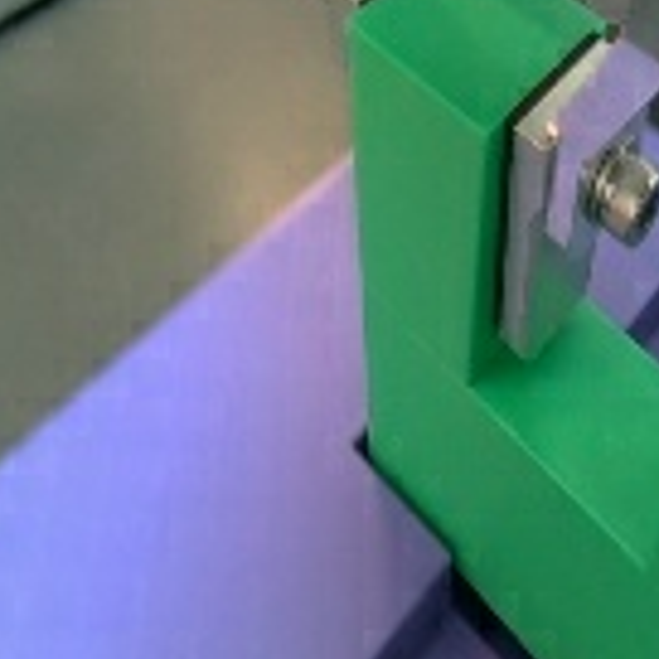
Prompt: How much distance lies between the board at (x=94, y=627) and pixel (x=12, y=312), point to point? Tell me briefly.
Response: A straight line from the board at (x=94, y=627) to pixel (x=12, y=312) would be 15.8cm long.

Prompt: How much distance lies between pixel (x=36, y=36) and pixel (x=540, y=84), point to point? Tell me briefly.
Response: A straight line from pixel (x=36, y=36) to pixel (x=540, y=84) would be 34.7cm long.

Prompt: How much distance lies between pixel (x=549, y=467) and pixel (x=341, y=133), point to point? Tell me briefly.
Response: A straight line from pixel (x=549, y=467) to pixel (x=341, y=133) would be 22.5cm long.

